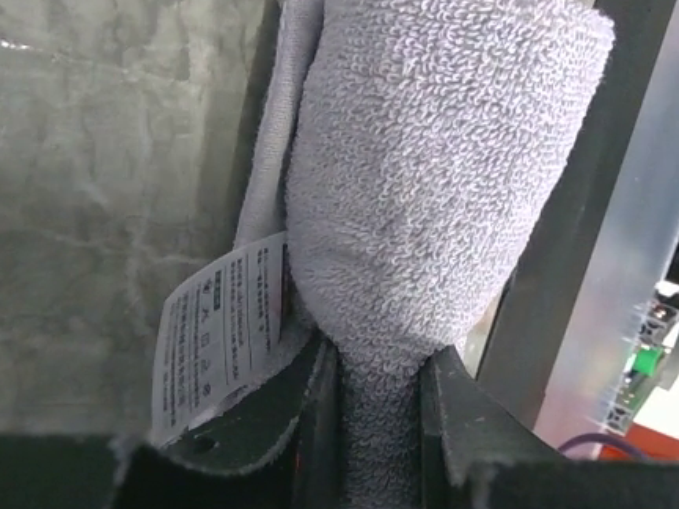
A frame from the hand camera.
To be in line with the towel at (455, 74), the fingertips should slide 1.3 centimeters to the right.
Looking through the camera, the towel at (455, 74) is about 10.9 centimeters away.
